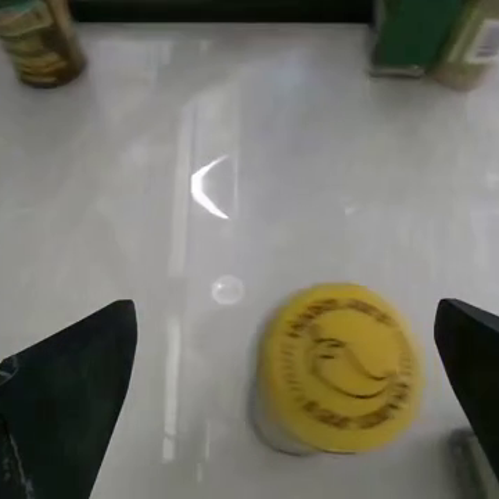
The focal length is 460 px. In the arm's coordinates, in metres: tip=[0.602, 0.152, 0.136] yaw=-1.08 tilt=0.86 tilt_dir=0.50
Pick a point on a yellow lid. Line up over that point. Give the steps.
Yellow lid: pixel (341, 373)
Going straight down, the gripper lands at: (290, 354)
Error right in the image ≈ 0.014 m
Error up in the image ≈ -0.005 m
Image right, in the arm's axes = (cos(yaw), sin(yaw)) = (cos(-1.08), sin(-1.08)) = (0.471, -0.882)
Image up, in the arm's axes = (-sin(yaw), cos(yaw)) = (0.882, 0.471)
Move = error right × image right + error up × image up = 0.014 × (0.471, -0.882) + (-0.005) × (0.882, 0.471) = (0.002, -0.015) m
Target = tip + move = (0.602, 0.152) + (0.002, -0.015) = (0.604, 0.137) m
Length of the move = √(0.002² + (-0.015)²) = 0.015 m
Lined up already (within 0.02 m)? 0.015 < 0.02, so yes
